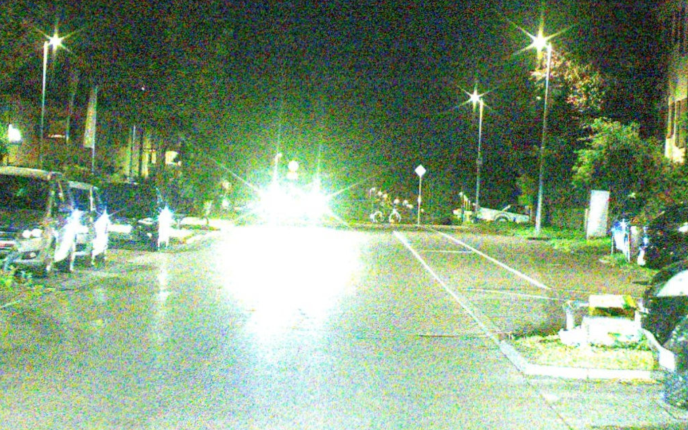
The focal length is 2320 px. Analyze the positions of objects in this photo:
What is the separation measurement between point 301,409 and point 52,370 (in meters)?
3.27

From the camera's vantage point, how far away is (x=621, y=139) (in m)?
71.6

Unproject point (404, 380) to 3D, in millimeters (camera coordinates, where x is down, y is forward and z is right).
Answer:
(1341, 18924, 495)

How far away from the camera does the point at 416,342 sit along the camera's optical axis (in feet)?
77.0

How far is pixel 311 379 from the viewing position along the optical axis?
1885 centimetres

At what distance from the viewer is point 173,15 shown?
61756 millimetres

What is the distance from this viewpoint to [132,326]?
81.6 feet

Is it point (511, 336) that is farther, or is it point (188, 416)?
point (511, 336)

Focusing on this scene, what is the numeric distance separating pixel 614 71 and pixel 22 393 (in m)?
59.0

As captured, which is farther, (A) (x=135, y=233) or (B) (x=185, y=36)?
(B) (x=185, y=36)

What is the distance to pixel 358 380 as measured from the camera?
18.9m

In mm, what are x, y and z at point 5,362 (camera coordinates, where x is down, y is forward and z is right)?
(1231, 19512, -2829)

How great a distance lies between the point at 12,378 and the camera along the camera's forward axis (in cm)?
1815

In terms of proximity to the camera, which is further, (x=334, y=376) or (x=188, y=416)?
(x=334, y=376)

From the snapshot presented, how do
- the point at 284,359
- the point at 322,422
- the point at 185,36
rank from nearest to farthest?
the point at 322,422
the point at 284,359
the point at 185,36

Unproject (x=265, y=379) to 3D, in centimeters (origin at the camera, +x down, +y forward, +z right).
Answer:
(132, 1882, -64)

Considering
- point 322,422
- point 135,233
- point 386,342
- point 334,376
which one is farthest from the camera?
point 135,233

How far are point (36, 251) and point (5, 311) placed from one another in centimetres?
528

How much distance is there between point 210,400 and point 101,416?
1558 millimetres

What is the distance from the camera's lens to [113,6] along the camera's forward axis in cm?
6056

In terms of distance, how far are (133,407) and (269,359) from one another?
15.4 ft

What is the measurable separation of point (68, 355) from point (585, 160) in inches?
2344

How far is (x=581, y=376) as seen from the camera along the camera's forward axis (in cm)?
1881
